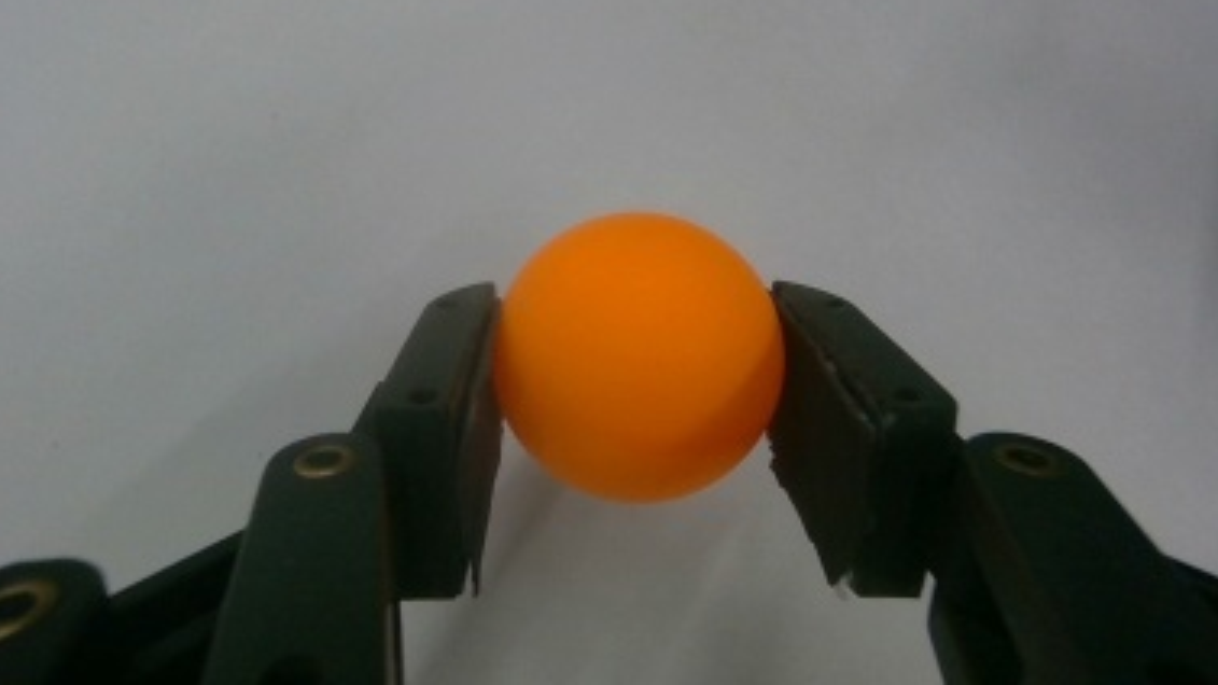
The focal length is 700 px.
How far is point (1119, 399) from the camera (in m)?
0.17
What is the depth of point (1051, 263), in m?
0.19
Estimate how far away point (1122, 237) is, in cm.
19.8
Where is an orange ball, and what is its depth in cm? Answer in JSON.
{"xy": [638, 350], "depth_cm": 7.0}
